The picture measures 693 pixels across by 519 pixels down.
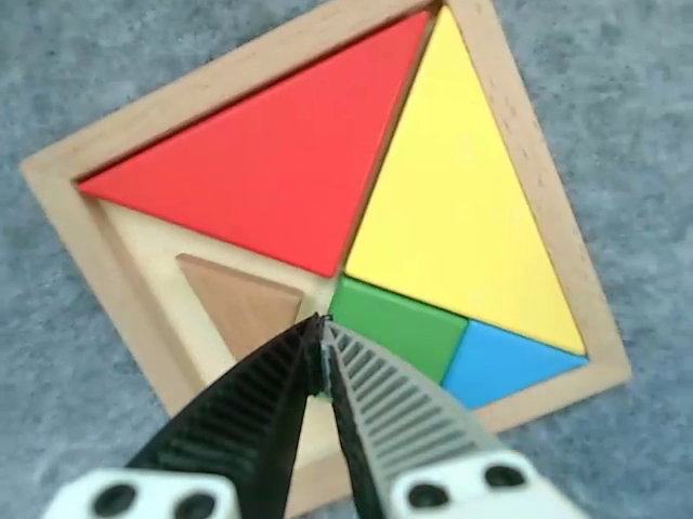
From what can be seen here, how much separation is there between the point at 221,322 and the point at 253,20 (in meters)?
0.078

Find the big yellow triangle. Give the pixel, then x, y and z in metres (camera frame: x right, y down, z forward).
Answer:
(455,227), at (0.027, -0.008, 0.122)

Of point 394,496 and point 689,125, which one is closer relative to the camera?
point 394,496

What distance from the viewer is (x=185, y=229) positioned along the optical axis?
13.1 cm

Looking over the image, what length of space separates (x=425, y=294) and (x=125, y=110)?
87mm

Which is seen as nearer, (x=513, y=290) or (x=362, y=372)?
(x=362, y=372)

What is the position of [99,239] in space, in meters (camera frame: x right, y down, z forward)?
(-0.064, -0.005, 0.126)

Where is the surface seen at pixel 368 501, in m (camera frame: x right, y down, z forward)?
(0.004, 0.040, 0.081)

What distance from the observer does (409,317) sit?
0.126 metres

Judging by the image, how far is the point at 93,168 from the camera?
12.2 cm

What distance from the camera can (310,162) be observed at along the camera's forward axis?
0.119 m

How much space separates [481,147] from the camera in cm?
11.8

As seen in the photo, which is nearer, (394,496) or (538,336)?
(394,496)

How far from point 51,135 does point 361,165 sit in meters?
0.083

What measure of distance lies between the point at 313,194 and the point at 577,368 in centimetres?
8.3

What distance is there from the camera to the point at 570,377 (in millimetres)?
131

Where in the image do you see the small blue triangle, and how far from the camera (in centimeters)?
[504, 363], 12.9 centimeters

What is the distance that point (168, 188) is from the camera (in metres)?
0.122

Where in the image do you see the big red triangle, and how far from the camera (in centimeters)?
[271,173], 12.0 centimeters

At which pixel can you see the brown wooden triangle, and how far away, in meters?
(244, 303), 0.129 meters

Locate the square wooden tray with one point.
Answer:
[87,243]

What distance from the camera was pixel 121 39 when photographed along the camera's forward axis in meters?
0.125
